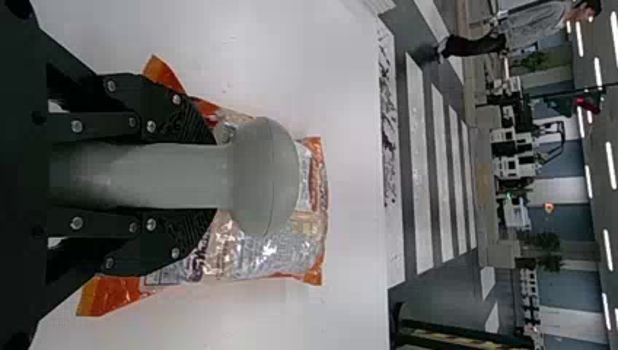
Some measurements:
Is the bag seen at 270,253 more than 10 centimetres from where the picture was taken? Answer yes or no. -> yes
Is the spot at 126,38 more than 60 centimetres from where the picture was taken? Answer yes or no. -> no
Is the spot at 223,334 more than 20 centimetres from where the picture was taken? Answer yes or no. -> yes
Is the spot at 452,264 more than 200 centimetres from where the picture was taken? Answer yes or no. -> yes
